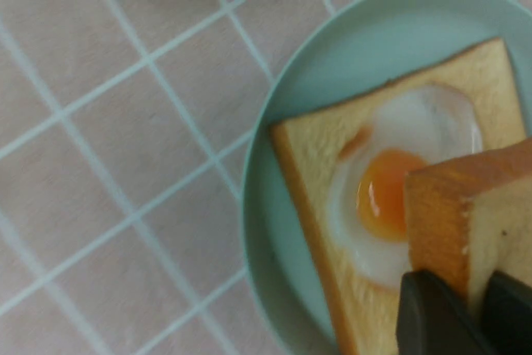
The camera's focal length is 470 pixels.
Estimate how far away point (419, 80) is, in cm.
21.3
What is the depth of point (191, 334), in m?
0.213
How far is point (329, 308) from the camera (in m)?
0.221
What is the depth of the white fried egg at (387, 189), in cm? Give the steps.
Real size ≈ 8.9 cm
Opposite edges: (350, 252), (448, 87)
Size in pixels = √((448 − 350)² + (252 − 87)²) = 192 px
Distance from the camera = focal length × real size / size in pixels = 470 × 8.9 / 192 = 21.8 cm
